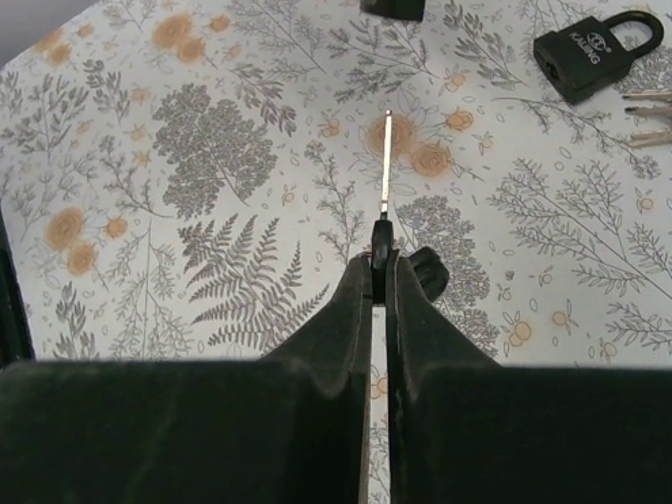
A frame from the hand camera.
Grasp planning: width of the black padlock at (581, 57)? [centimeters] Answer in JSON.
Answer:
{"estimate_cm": 5}
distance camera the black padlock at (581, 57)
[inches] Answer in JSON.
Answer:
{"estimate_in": 15}
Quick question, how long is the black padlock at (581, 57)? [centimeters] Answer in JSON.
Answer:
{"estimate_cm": 9}
